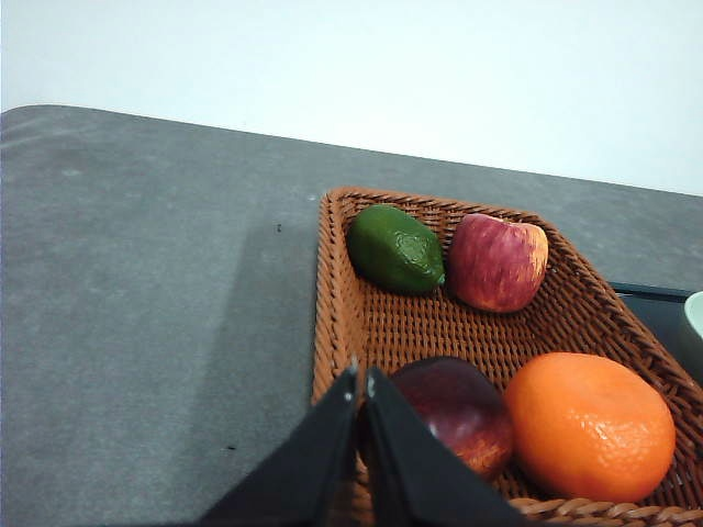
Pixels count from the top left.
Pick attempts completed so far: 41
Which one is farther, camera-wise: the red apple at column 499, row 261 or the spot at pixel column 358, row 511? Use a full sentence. Between the red apple at column 499, row 261 and the spot at pixel column 358, row 511, the greater distance from the camera belongs to the red apple at column 499, row 261.
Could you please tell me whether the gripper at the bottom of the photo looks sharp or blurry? The dark gripper tips at the bottom look blurry.
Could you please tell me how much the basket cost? I can't tell the basket's price from a photo.
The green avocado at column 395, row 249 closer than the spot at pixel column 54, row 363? no
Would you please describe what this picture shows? A brown woven basket holding several pieces of produce sits on a gray surface, with dark gripper tips in the foreground.
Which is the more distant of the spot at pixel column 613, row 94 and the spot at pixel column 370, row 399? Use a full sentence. Between the spot at pixel column 613, row 94 and the spot at pixel column 370, row 399, the one lying at greater depth is the spot at pixel column 613, row 94.
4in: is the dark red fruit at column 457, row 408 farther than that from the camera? yes
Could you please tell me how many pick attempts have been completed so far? So far, 41 pick attempts have been completed.
